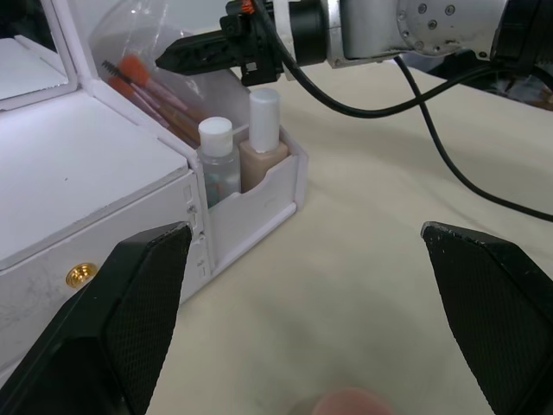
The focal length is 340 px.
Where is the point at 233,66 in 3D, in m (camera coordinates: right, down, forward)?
(-0.033, -0.109, 0.267)

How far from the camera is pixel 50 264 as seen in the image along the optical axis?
0.149 metres

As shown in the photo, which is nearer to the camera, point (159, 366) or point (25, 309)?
point (159, 366)

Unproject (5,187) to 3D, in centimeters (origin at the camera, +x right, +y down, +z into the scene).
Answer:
(-14.8, -0.9, 18.2)

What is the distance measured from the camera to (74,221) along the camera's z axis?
0.531ft

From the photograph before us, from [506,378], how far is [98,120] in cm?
25.6

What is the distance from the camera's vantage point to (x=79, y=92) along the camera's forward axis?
248 mm

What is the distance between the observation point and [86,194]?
0.580ft

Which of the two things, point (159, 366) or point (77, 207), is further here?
point (77, 207)

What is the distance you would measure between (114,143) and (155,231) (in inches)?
5.97

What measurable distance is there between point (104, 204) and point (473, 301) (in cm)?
16.5

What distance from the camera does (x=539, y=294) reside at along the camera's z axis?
0.201 ft

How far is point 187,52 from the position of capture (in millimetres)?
266

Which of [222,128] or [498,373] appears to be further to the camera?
[222,128]

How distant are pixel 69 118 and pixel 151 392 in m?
0.226

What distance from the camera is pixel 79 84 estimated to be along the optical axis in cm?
24.2

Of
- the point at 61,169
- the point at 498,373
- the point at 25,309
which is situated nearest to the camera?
the point at 498,373

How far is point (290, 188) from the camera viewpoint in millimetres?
303

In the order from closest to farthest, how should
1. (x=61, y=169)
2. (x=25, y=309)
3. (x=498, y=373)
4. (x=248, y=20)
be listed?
(x=498, y=373) < (x=25, y=309) < (x=61, y=169) < (x=248, y=20)

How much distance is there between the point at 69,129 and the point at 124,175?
0.074 metres

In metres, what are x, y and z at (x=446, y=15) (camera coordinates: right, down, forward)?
(0.109, -0.120, 0.213)

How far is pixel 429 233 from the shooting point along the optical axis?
0.098 metres

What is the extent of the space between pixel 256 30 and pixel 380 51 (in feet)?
0.297
